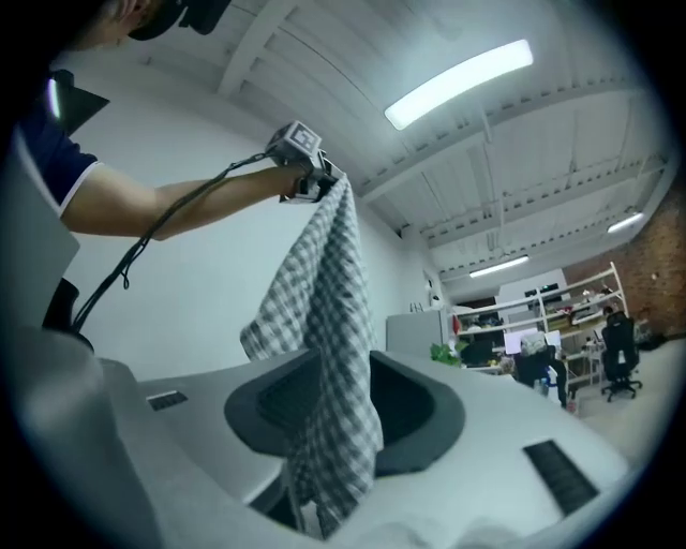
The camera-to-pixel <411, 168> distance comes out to 4.3 feet.
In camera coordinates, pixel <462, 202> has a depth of 5.7 feet.
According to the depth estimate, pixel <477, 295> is 11.7 feet from the camera.
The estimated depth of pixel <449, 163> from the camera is 4.4 feet.
